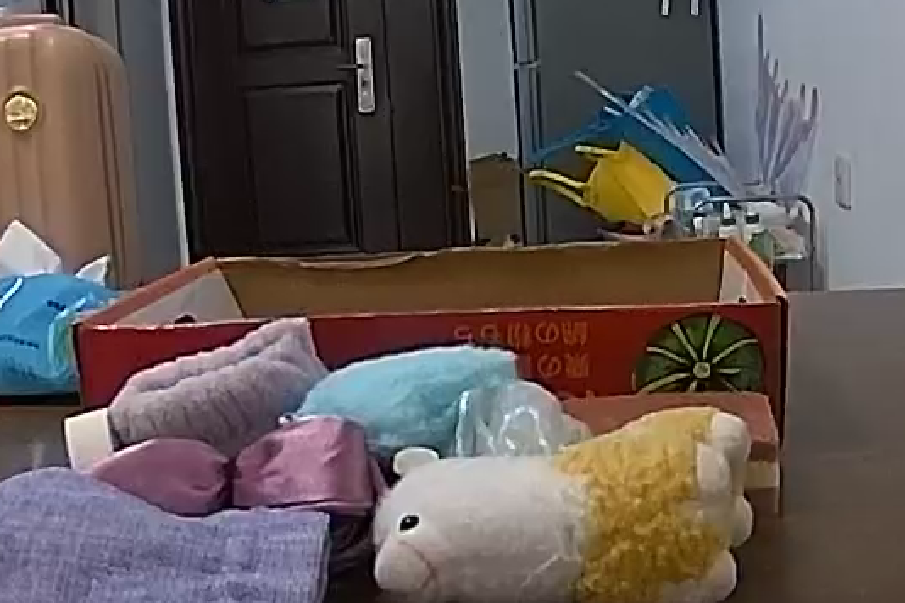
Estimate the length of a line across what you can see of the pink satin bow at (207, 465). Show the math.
Actual span ≈ 10.1 cm
Endpoints: (95, 464), (375, 467)
Apparent span = sqrt((375 - 95)^2 + (467 - 464)^2) = 280 px
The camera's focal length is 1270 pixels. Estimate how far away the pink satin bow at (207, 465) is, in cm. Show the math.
Depth = focal length * actual span / apparent span = 1270 * 10.1 / 280 = 45.8 cm
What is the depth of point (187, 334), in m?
0.571
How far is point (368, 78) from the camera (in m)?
5.081
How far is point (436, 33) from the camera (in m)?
5.022
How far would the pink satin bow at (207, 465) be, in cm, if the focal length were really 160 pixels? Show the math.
Depth = focal length * actual span / apparent span = 160 * 10.1 / 280 = 5.8 cm
